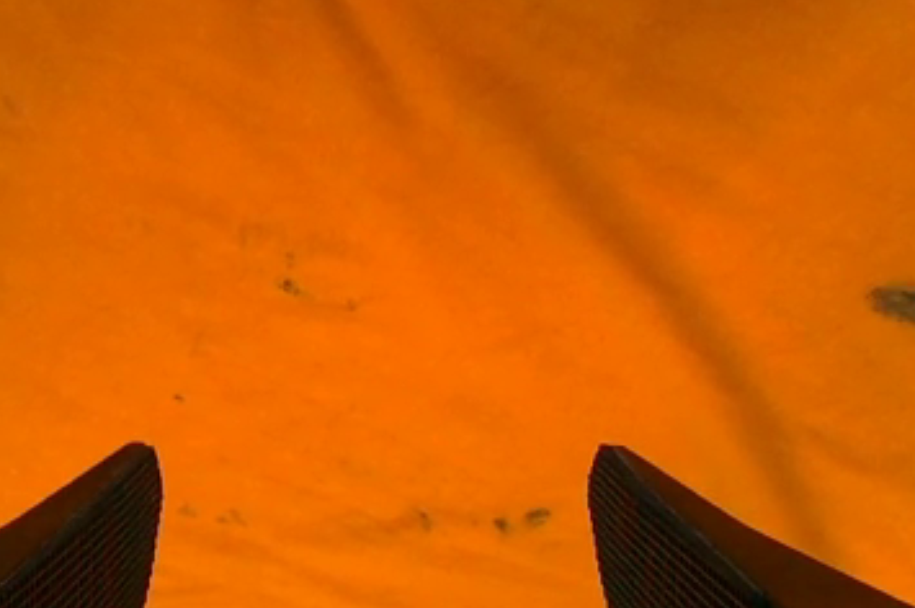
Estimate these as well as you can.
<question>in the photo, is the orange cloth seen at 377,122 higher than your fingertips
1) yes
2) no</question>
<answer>1</answer>
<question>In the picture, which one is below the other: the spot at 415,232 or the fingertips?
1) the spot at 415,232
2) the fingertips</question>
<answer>2</answer>
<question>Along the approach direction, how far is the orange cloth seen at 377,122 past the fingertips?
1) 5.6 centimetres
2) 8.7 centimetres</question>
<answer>2</answer>
